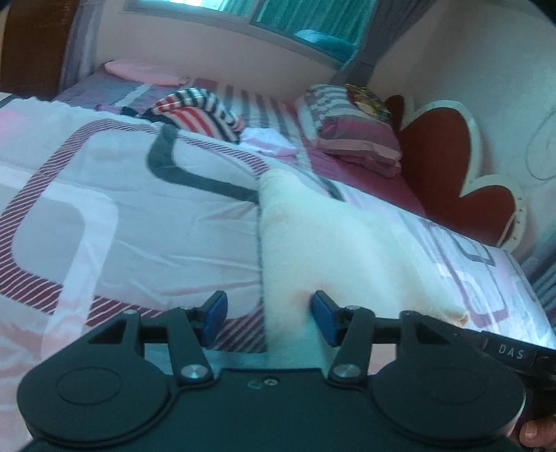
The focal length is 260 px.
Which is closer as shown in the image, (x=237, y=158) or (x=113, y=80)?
(x=237, y=158)

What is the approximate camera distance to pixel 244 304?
177 mm

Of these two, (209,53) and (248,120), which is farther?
(209,53)

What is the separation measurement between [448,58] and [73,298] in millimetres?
2079

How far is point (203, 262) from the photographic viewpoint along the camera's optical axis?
188mm

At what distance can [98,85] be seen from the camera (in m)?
0.92

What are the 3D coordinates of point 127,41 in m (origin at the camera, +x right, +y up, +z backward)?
(-0.949, 1.287, -1.127)

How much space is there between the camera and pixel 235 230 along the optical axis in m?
0.22

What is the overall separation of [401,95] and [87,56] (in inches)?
85.88

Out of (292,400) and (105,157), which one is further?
(105,157)

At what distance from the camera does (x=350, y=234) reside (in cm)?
21.4

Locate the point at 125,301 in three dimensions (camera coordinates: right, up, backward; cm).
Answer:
(-9.1, -4.0, -14.0)

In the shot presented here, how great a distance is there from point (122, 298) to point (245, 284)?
89 millimetres

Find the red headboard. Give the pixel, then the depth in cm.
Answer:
[448, 167], 111.1 cm

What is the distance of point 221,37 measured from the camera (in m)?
1.28

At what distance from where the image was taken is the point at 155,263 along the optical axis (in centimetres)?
16.8

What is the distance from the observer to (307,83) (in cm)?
157.1

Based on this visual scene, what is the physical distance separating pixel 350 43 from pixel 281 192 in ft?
6.71
